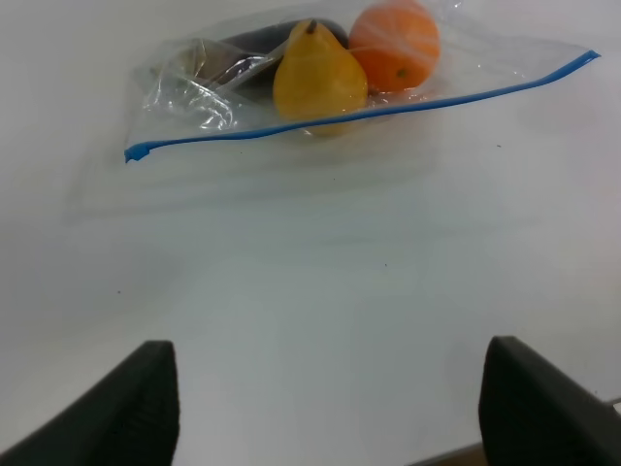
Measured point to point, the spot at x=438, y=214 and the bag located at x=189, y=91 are 231mm apart.
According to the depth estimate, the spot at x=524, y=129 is 515mm from the camera.
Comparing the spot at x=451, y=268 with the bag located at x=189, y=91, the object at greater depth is the bag located at x=189, y=91.
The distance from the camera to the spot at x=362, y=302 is 409mm.
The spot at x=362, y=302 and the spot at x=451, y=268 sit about 73mm from each other.
